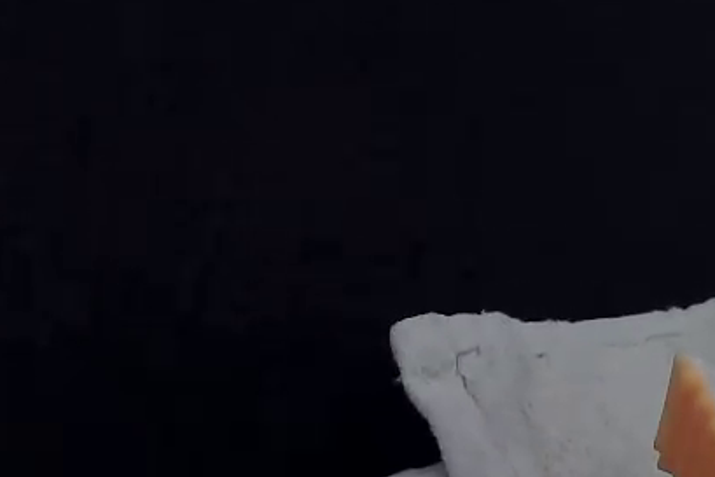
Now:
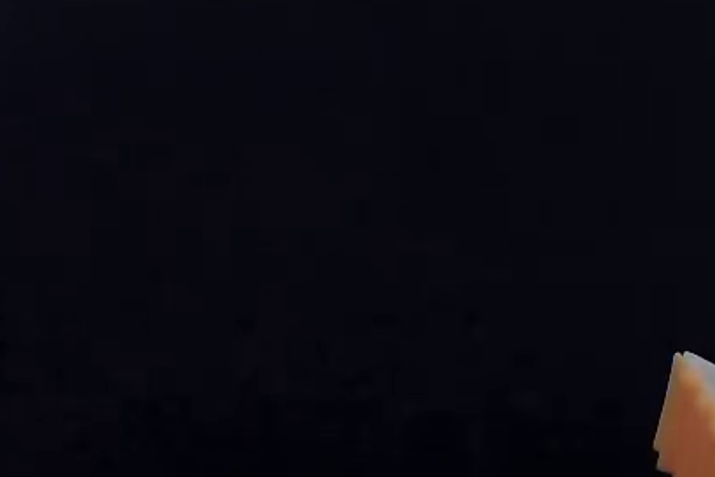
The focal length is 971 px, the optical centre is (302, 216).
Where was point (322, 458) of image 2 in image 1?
[270, 398]
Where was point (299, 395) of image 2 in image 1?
[244, 328]
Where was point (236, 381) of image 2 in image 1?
[178, 311]
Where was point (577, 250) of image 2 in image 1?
[529, 186]
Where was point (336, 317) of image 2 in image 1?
[282, 244]
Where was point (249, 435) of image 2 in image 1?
[192, 371]
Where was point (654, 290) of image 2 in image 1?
[606, 234]
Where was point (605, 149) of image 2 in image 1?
[556, 82]
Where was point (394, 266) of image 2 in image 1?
[341, 191]
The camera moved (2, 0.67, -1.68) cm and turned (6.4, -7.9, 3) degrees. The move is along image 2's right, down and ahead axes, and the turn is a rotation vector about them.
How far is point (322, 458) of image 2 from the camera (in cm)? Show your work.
Match in image 1: (270, 398)
Lens distortion: too large to triangulate
Depth by eye ≈ 22.7 cm
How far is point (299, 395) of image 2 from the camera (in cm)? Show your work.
Match in image 1: (244, 328)
Lens distortion: small
With the camera's turn undone = (244, 328) rotated by (-6.4, 7.9, -3) degrees = (387, 440)
Parallax in x = 387 - 299 = 88 px
Pixels from centre = 387 - 302 = 85 px
Depth = (focal length × move right - pixels from centre × move ahead) / parallax = (971 × 2 - 85 × (-1.68)) / 88 = (1942 - (-142.8)) / 88 = 2084.8 / 88 = 23.7 cm
